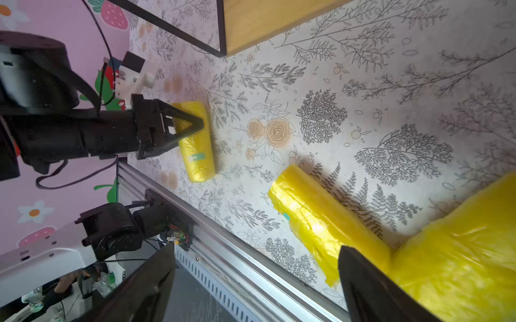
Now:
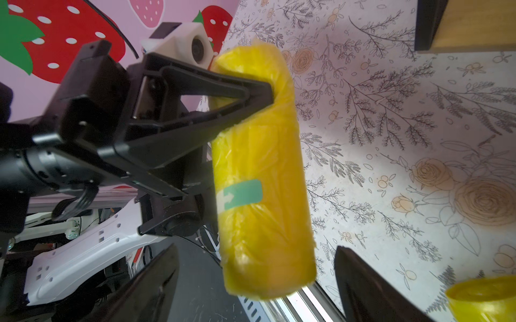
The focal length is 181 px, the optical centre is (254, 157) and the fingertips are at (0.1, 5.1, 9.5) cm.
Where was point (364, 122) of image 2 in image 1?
[219, 111]
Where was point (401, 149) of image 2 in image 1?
[239, 119]
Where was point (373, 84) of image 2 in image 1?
[215, 85]
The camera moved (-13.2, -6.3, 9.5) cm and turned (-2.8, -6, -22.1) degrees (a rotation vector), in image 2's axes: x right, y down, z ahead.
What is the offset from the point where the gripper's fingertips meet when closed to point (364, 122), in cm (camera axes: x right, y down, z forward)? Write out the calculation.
Match in image 1: (219, 111)
Lens distortion: small
Corrected for the turn = (219, 111) rotated by (2.8, 6, 22.1) degrees = (259, 96)
Shift in x = 259 - 364 = -105 px
Pixels from centre = 259 - 254 = 5 px
Depth = (focal length * move right - pixels from centre * move ahead) / shift = (181 * (-13.2) - 5 * 9.5) / (-105) = (-2389.2 - 47.5) / (-105) = -2436.7 / (-105) = 23.2 cm
Right of the camera ~ 14.1 cm
Down from the camera ~ -4.2 cm
Offset = (right, down, depth) - fingertips = (14.1, -4.2, 23.2) - (0.1, 5.1, 9.5) = (14.0, -9.3, 13.7) cm
Would the fingertips close on that exact spot? no
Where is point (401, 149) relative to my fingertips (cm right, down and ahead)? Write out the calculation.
Match in image 1: (239, 119)
Lens distortion: small
Corrected for the turn = (239, 119) rotated by (2.8, 6, 22.1) degrees = (275, 111)
Shift in x = 275 - 401 = -126 px
Pixels from centre = 275 - 254 = 21 px
Depth = (focal length * move right - pixels from centre * move ahead) / shift = (181 * (-13.2) - 21 * 9.5) / (-126) = (-2389.2 - 199.5) / (-126) = -2588.7 / (-126) = 20.5 cm
Right of the camera = (x - centre x) * depth / focal length = (401 - 254) * 20.5 / 181 = 16.6 cm
Down from the camera = (y - centre y) * depth / focal length = (149 - 157) * 20.5 / 181 = -0.9 cm
Offset = (right, down, depth) - fingertips = (16.6, -0.9, 20.5) - (0.1, 5.1, 9.5) = (16.5, -6.0, 11.0) cm
Would the fingertips close on that exact spot? no
